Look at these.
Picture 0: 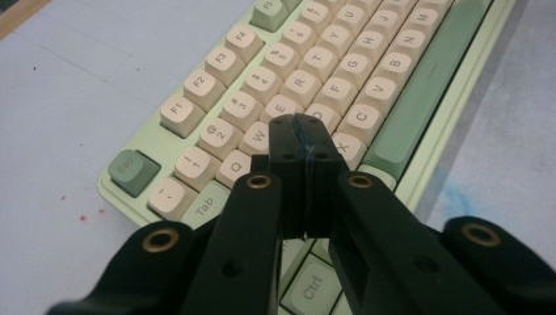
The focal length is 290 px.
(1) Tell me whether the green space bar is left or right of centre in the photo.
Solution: Right.
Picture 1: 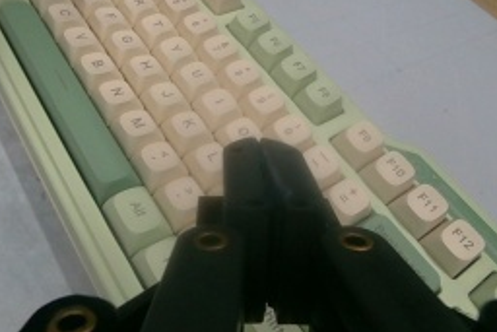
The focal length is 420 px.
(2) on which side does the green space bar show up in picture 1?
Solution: Left.
